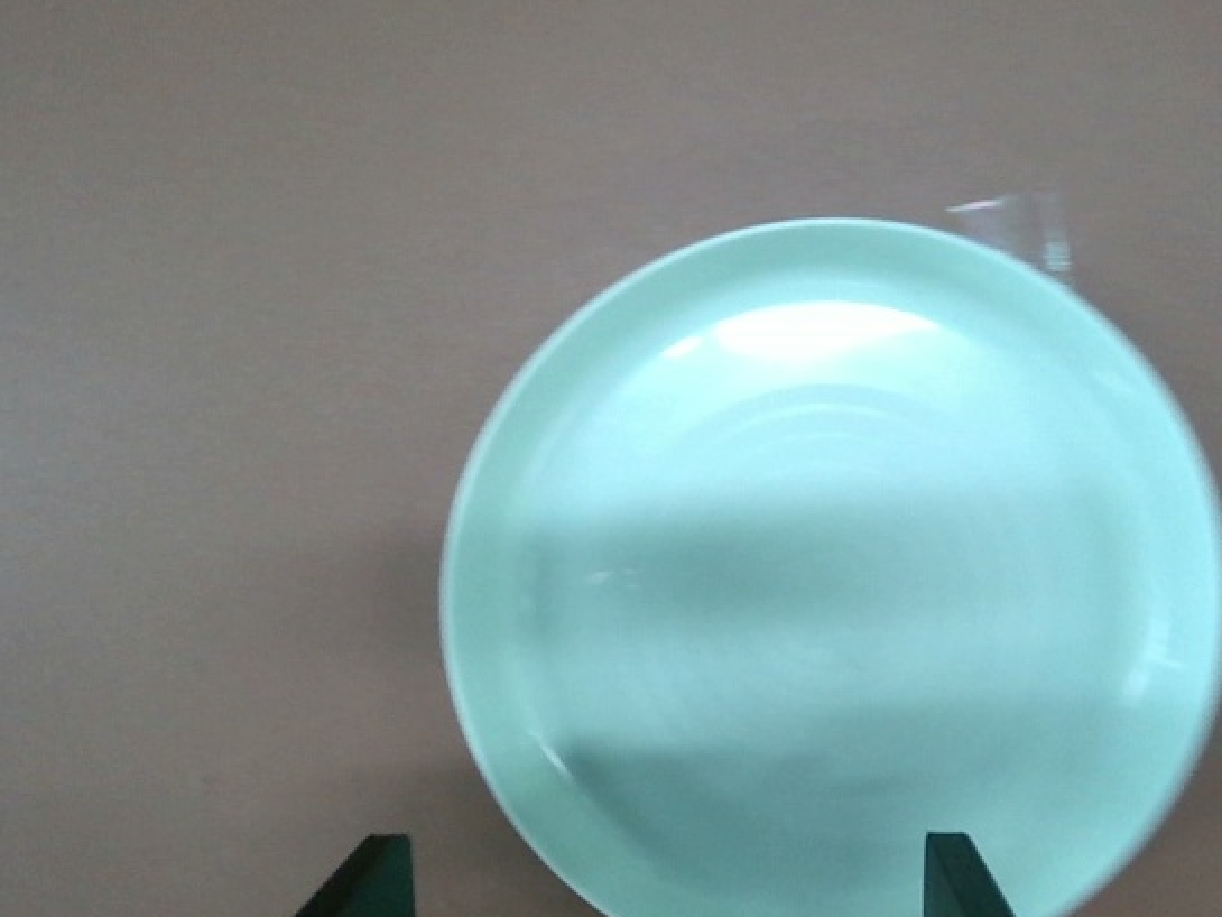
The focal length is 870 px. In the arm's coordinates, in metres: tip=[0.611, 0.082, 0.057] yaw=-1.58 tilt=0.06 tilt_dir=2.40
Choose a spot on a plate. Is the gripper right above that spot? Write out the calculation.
Plate: pixel (839, 559)
Spot straight below the gripper: (694, 738)
Gap right in the image: about 0.038 m
Gap up in the image: about 0.045 m
Image right, in the arm's axes = (cos(yaw), sin(yaw)) = (cos(-1.58), sin(-1.58)) = (-0.009, -1.000)
Image up, in the arm's axes = (-sin(yaw), cos(yaw)) = (1.000, -0.009)
Move = gap right * image right + gap up * image up = 0.038 * (-0.009, -1.000) + 0.045 * (1.000, -0.009) = (0.045, -0.038) m
Goal = tip + move = (0.611, 0.082) + (0.045, -0.038) = (0.656, 0.044) m
Length of the move = sqrt(0.045^2 + (-0.038)^2) = 0.059 m
Lined up (within 0.02 m)? 0.059 >= 0.02, so no
